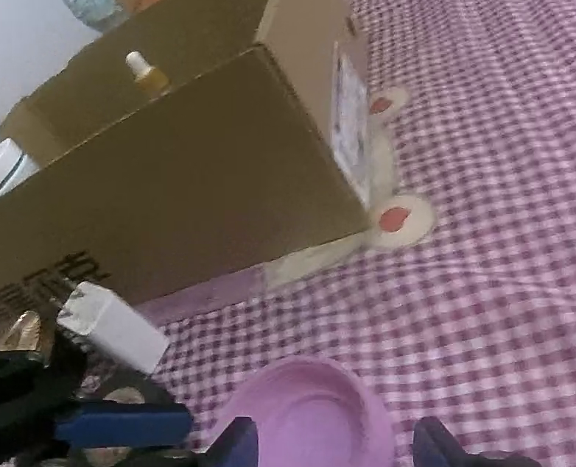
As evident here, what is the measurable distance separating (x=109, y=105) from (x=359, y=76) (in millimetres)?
242

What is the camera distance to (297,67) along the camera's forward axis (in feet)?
0.77

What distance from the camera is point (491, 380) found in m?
0.18

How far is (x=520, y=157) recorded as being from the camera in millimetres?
252

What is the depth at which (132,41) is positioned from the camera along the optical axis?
0.43m

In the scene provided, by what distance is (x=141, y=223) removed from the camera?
0.28 metres

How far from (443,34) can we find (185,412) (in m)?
0.31

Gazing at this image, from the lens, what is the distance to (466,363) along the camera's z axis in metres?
0.19

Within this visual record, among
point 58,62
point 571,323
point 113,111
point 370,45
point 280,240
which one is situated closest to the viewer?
point 571,323

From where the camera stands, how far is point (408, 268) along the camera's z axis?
237mm

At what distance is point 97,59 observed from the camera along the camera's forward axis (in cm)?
44.0

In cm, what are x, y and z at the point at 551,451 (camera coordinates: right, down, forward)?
(8.5, 7.0, 15.4)

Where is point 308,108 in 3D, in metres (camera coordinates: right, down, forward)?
(0.008, -0.053, 0.228)

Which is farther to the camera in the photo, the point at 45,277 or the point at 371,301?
the point at 45,277

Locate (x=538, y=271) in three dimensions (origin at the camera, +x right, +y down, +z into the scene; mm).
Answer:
(101, 14, 205)

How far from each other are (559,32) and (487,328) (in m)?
0.22

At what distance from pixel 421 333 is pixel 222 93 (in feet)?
0.41

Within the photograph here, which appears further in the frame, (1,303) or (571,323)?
(1,303)

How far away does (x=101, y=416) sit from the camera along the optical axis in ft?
0.60

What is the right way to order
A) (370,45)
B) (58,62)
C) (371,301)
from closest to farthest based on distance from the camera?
(371,301) → (370,45) → (58,62)

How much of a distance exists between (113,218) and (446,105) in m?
0.20

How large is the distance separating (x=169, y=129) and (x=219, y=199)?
46 mm

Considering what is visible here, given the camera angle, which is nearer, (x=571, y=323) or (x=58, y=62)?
(x=571, y=323)
